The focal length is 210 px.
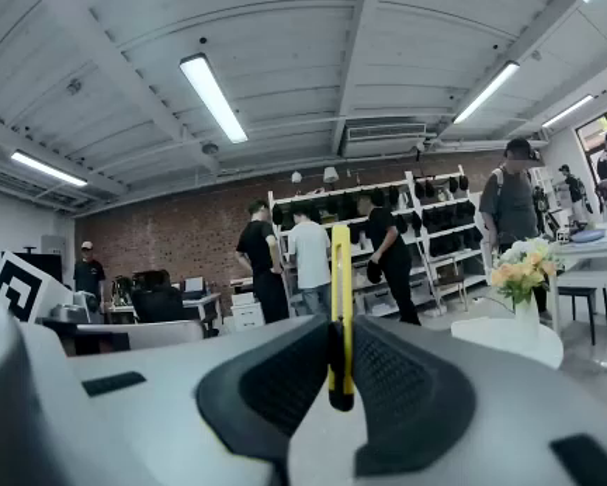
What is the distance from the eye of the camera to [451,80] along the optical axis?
1840 millimetres

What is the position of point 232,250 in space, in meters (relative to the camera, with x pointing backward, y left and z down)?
(-3.569, 1.191, 0.140)

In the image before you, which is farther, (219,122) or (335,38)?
(219,122)

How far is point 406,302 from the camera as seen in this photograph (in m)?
1.998

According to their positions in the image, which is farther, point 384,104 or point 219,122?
point 384,104

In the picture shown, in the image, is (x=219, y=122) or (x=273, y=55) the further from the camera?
(x=219, y=122)

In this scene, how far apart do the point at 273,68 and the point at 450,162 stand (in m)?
3.614

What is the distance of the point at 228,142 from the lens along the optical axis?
2.950 m

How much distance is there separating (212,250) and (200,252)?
9.58 inches

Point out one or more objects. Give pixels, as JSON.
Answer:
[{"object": "utility knife", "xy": [339, 306]}]

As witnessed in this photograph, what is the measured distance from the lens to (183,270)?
3.606 m

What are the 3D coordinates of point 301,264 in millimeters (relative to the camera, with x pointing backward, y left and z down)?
(-2206, 24, 226)

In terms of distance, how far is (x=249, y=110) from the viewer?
2.294 m

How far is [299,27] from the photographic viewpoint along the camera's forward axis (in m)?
1.246

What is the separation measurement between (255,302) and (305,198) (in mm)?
1612

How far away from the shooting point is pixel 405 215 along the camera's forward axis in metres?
2.721

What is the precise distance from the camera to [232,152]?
3275 mm

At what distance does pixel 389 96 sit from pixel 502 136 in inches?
122.38
